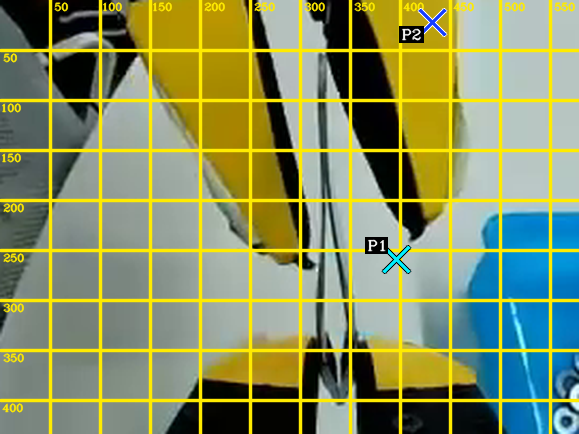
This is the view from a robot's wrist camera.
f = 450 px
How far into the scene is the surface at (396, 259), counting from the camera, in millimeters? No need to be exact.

249 millimeters

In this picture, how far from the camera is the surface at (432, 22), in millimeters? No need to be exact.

73 millimeters

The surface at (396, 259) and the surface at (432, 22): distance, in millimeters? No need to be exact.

190 millimeters

